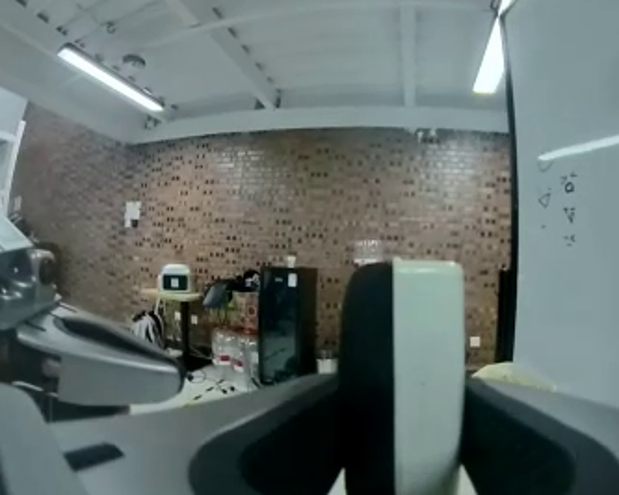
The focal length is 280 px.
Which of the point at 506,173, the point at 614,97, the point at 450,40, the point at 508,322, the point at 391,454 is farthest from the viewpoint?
the point at 506,173

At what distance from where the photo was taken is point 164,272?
2757 millimetres

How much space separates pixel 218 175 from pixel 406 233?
2162 mm

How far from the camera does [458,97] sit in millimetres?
2357

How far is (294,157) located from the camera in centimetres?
291.7

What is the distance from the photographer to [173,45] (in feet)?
7.62

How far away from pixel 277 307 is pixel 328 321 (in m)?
0.55

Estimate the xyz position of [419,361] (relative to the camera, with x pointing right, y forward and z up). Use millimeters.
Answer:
(29, 71, -33)

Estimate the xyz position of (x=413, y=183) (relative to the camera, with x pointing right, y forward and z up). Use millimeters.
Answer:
(957, 2477, 614)

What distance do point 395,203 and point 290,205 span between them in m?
1.04

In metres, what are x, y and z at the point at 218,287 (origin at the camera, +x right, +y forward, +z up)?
(-0.810, 2.591, -0.349)

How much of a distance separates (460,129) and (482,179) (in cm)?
56.9

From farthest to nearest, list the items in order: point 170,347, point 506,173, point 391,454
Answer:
point 170,347
point 506,173
point 391,454

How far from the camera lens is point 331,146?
9.135ft

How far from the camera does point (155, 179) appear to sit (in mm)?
3594

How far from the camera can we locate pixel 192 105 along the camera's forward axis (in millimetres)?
3499

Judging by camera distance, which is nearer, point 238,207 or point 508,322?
point 508,322

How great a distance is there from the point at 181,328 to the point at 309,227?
5.475 ft

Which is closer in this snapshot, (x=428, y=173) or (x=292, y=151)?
(x=428, y=173)

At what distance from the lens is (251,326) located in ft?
8.24

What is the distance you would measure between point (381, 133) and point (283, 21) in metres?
1.35

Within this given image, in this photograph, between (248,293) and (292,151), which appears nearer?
(248,293)

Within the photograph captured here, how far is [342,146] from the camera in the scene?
2744 millimetres
